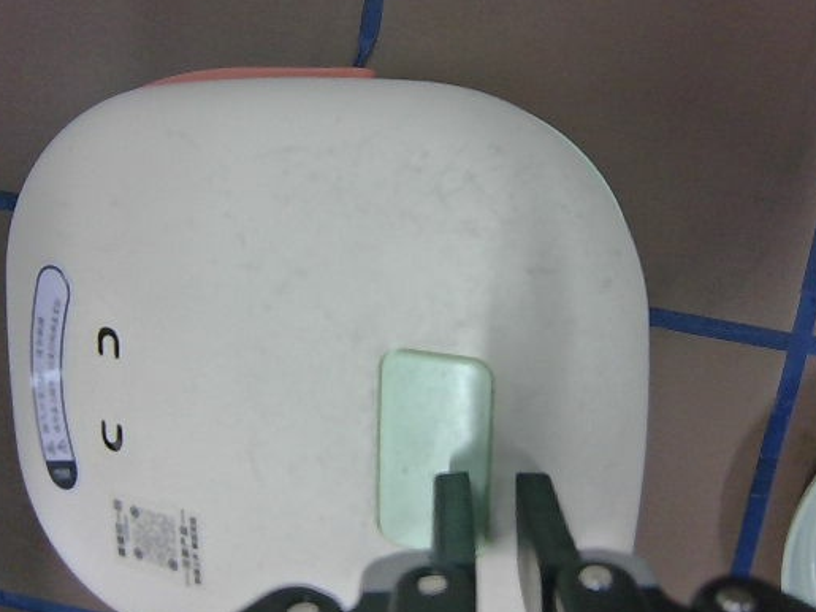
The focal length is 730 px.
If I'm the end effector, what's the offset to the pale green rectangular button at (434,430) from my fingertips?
left by 1.3 centimeters, up by 0.8 centimeters and forward by 3.7 centimeters
